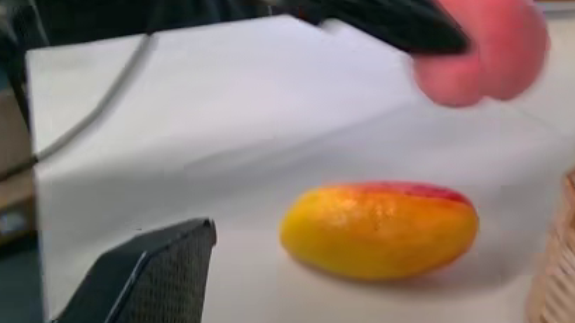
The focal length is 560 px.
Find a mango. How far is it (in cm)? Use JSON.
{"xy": [370, 229], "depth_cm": 28.1}
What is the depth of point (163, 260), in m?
0.078
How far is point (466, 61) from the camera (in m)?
0.242
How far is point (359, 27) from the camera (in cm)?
23.5
